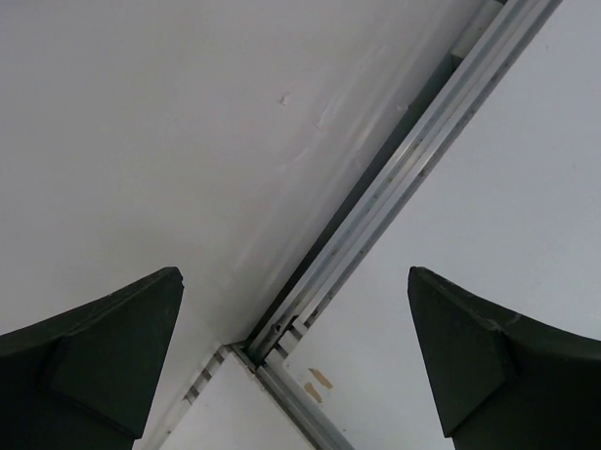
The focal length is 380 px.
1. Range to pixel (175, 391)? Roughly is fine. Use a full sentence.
The range from the camera to pixel (175, 391) is 462mm.
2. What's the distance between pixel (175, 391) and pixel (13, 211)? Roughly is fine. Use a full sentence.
The Euclidean distance from pixel (175, 391) to pixel (13, 211) measures 335mm.
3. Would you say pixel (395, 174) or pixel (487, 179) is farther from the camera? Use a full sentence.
Of the two, pixel (395, 174) and pixel (487, 179), the farther is pixel (395, 174).
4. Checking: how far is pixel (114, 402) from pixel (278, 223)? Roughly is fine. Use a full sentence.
The distance from pixel (114, 402) to pixel (278, 223) is 316mm.
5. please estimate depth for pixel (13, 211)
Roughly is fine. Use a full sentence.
The range from the camera to pixel (13, 211) is 202mm.
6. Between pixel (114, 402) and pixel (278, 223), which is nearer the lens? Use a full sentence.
Comparing pixel (278, 223) with pixel (114, 402), the nearer to the camera is pixel (114, 402).
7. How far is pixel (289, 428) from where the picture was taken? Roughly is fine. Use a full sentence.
In this image, the depth of pixel (289, 428) is roughly 415mm.
